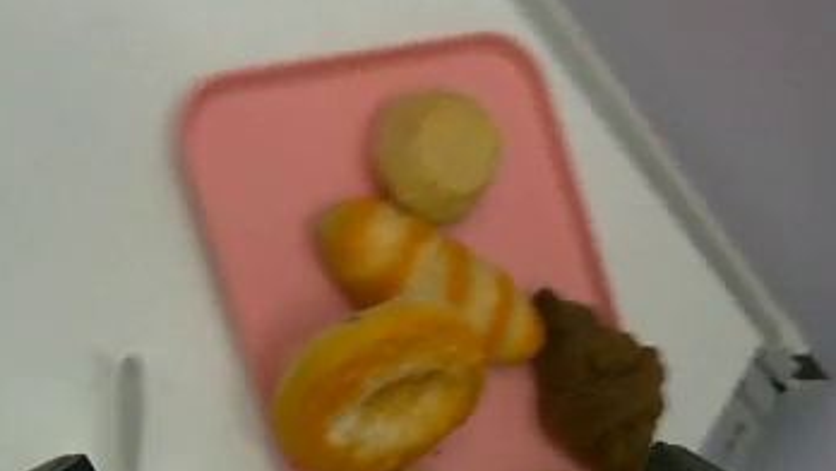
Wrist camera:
Is it true that the part of the pink tray located at (272, 140) is anywhere but the left half of the image? Answer: No
Nudging the pink tray located at (272, 140) so it sits nearer the image's vertical centre line means moving it which way, left or right? Answer: Right
